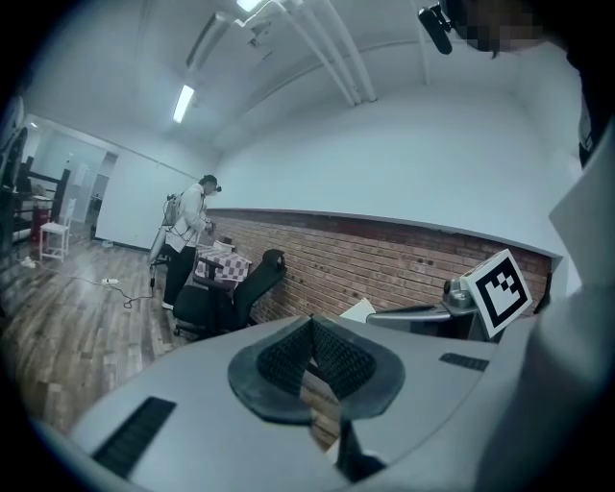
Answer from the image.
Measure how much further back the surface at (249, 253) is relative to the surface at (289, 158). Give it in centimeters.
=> 28 cm.
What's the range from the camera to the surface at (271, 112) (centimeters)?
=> 191 cm.
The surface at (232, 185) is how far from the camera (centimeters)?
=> 239 cm.
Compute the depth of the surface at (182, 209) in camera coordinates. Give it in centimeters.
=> 121 cm.
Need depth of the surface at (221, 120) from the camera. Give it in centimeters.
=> 217 cm.
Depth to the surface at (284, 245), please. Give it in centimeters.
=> 154 cm.
